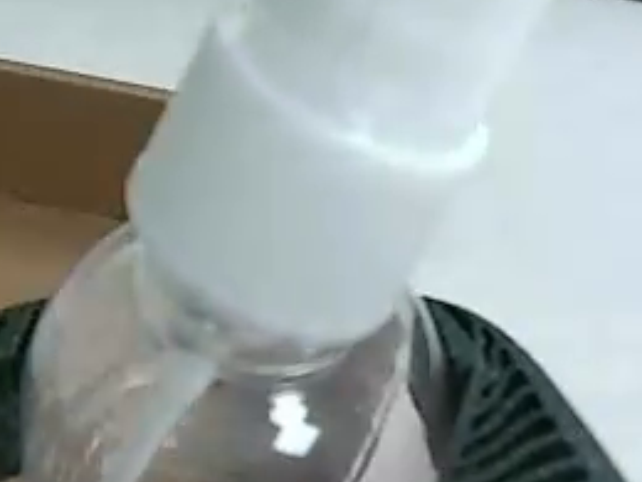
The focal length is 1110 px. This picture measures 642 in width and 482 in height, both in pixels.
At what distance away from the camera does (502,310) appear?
33.4 cm

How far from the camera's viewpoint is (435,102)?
9.0 cm

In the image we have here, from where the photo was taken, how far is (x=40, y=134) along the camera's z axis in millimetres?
303

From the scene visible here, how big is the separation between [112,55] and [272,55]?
0.294 metres

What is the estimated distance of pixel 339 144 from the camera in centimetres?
9.1

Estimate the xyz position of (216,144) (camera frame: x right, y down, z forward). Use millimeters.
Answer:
(-9, -8, 95)

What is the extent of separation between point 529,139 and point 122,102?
0.510 feet

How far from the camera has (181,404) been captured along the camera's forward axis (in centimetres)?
10.9

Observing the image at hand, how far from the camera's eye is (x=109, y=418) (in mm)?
112

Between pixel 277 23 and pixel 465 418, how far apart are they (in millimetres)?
44

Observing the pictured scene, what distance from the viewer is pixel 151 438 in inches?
4.33

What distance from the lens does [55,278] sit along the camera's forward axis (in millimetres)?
304

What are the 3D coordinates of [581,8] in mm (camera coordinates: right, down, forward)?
(103, -92, 444)

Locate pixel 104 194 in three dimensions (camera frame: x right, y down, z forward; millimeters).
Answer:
(-63, -13, 319)

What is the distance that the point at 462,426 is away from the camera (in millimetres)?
110

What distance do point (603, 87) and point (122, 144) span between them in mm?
191

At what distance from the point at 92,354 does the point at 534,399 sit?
0.044 metres

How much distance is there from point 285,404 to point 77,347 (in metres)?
0.022
